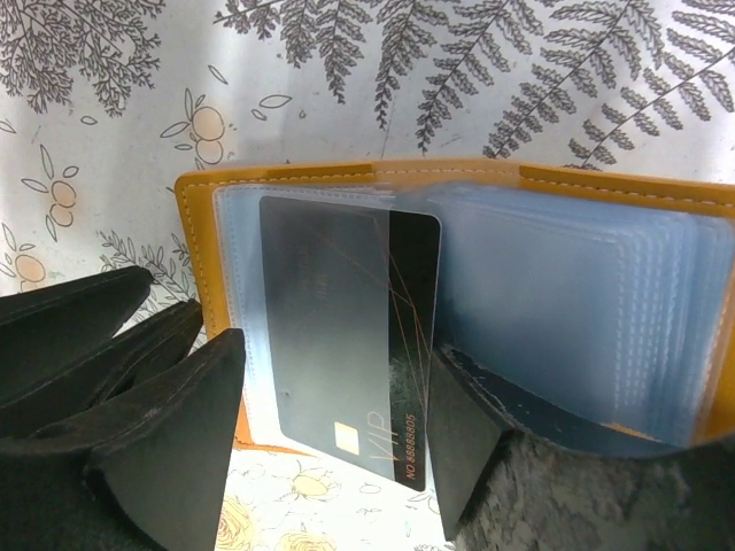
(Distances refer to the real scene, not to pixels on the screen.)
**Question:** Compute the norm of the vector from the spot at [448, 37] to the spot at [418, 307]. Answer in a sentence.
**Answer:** Between the spot at [448, 37] and the spot at [418, 307], the distance is 0.066 meters.

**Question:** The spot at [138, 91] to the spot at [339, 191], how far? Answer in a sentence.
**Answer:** The segment joining the spot at [138, 91] and the spot at [339, 191] has a length of 0.070 meters.

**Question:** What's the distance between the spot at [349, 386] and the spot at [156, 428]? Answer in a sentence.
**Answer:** Between the spot at [349, 386] and the spot at [156, 428], the distance is 0.074 meters.

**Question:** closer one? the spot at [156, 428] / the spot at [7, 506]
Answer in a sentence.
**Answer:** Comparing how far the spot at [156, 428] and the spot at [7, 506] are from the camera, the nearer is the spot at [7, 506].

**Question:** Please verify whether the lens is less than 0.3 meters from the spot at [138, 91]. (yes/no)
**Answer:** Yes.

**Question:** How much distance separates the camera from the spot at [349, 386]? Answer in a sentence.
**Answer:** The z-distance from the camera to the spot at [349, 386] is 0.143 meters.

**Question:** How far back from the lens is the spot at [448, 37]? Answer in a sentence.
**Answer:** From the viewpoint of this photo, the spot at [448, 37] is 0.123 meters away.

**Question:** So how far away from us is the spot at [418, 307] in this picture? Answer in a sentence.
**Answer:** Looking through the camera, the spot at [418, 307] is about 0.124 meters away.

